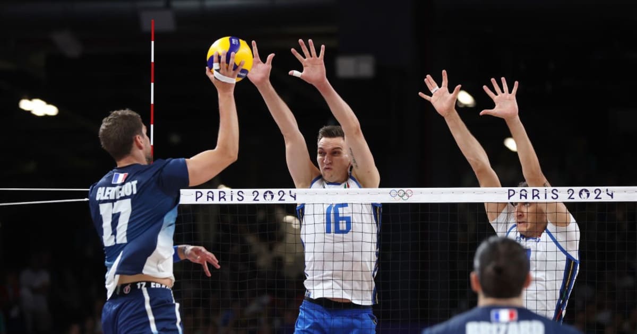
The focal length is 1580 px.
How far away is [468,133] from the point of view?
14.6 metres

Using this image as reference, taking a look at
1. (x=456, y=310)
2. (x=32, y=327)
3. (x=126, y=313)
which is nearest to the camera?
(x=126, y=313)

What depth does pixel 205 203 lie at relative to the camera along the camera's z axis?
14.5m

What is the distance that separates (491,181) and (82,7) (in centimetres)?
1747

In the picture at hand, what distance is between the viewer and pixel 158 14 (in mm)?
30359

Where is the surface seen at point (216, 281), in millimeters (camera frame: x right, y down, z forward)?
(-1890, 2136, 29312)

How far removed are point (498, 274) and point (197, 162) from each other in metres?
3.69

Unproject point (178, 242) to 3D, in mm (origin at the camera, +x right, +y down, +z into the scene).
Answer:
(-2417, 1307, 27250)

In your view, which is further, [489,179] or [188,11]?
[188,11]

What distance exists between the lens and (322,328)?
44.9ft

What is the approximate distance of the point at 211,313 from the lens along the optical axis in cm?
2809

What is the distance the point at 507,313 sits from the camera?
7500 mm

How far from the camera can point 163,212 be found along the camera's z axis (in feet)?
35.5

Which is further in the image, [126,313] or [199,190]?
[199,190]

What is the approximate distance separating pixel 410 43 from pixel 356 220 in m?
14.7

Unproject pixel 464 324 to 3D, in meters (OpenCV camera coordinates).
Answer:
(0.69, 0.75, 7.46)

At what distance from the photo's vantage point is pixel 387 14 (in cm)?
2856

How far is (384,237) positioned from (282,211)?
11.4 feet

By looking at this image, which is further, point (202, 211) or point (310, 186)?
point (202, 211)

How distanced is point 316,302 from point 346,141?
1.51m

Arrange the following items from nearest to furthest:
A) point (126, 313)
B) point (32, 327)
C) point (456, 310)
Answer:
point (126, 313) < point (456, 310) < point (32, 327)

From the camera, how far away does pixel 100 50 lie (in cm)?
3145

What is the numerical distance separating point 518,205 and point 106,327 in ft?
16.0
